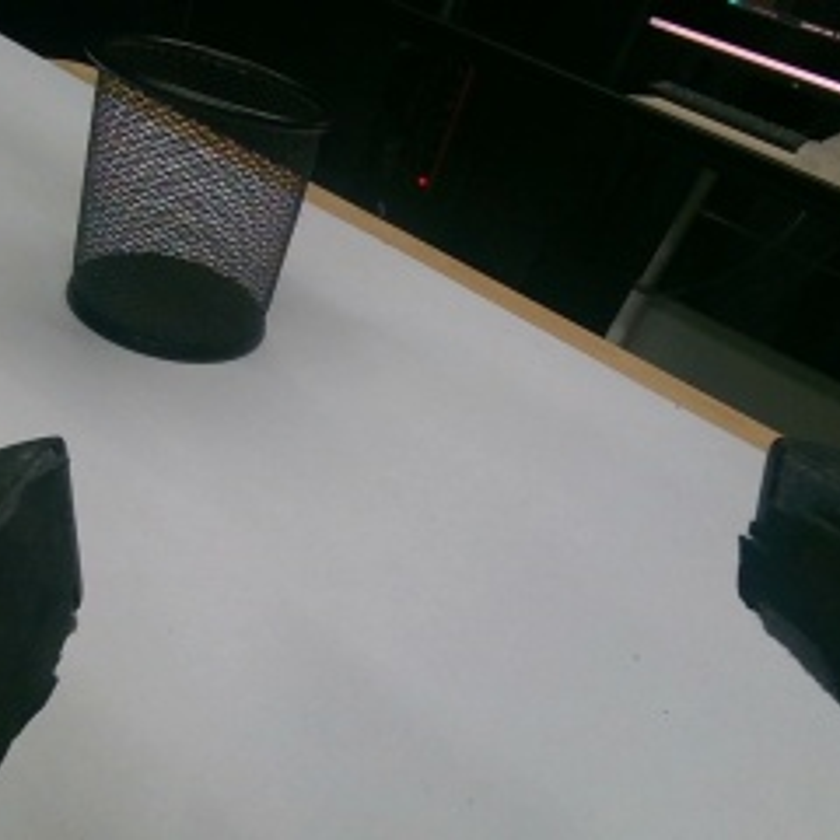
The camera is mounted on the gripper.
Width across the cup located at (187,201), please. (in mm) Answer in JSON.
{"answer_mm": 77}
